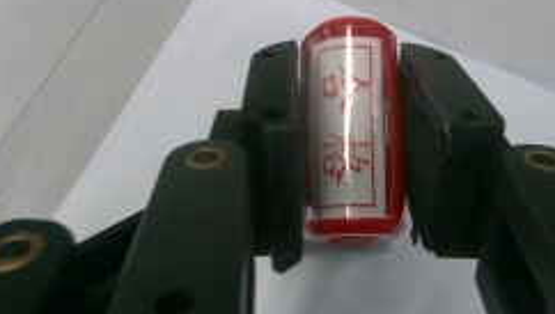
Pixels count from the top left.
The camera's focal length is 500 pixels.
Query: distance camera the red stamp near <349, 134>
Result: 103 mm or so.
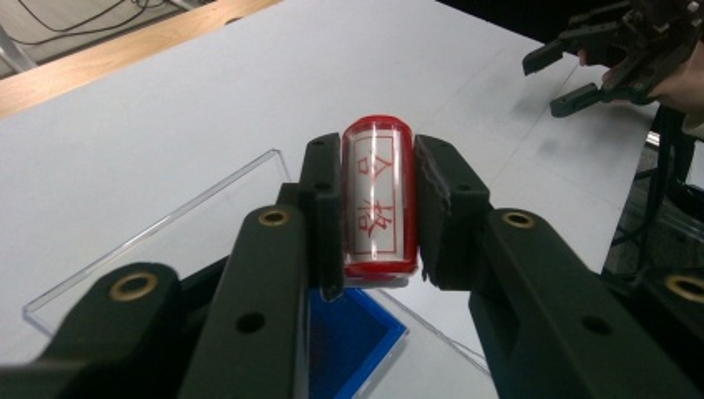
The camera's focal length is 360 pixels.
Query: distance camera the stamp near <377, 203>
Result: 104 mm or so.
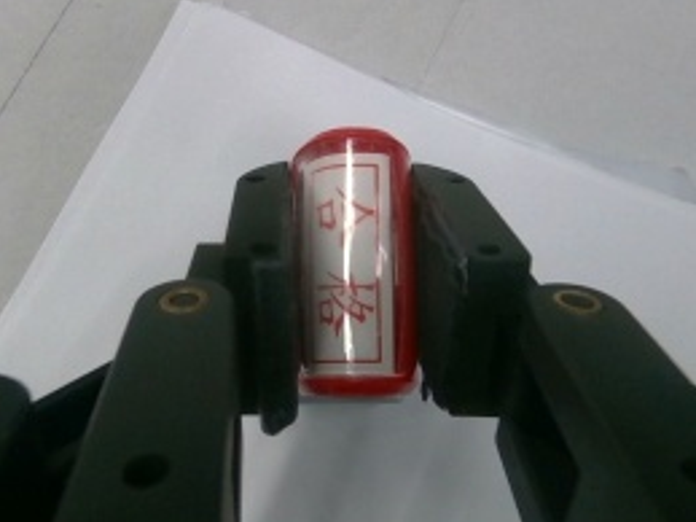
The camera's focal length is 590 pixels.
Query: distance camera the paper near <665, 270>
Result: 134 mm or so.
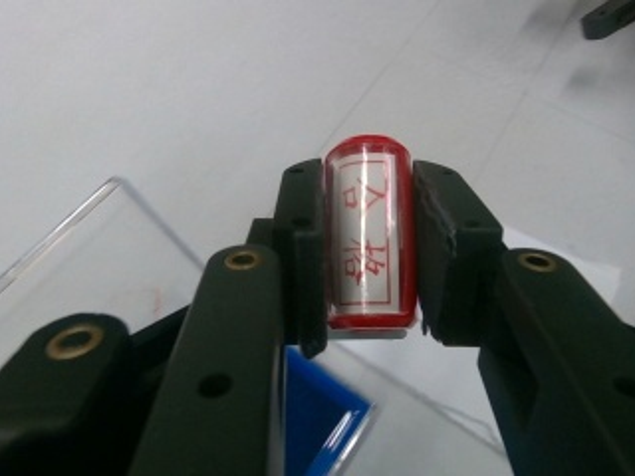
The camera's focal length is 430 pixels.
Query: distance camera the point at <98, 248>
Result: 244 mm or so.
